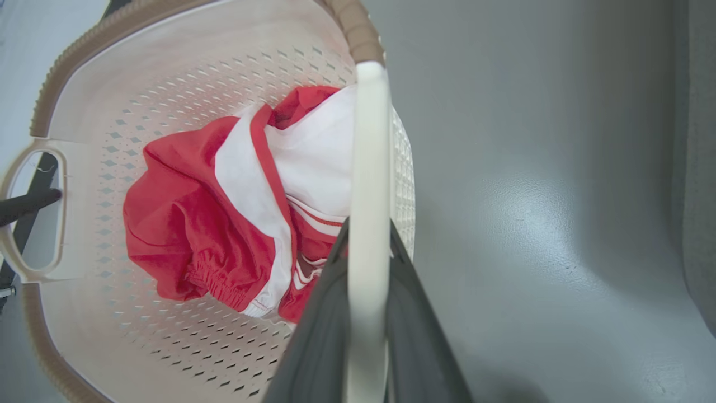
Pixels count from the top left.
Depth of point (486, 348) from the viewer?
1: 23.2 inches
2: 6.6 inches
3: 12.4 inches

3

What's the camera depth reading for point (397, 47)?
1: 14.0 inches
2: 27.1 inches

1

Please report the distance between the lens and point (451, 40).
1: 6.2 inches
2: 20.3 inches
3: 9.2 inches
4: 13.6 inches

4

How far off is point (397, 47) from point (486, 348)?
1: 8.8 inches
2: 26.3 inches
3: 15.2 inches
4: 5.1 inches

3

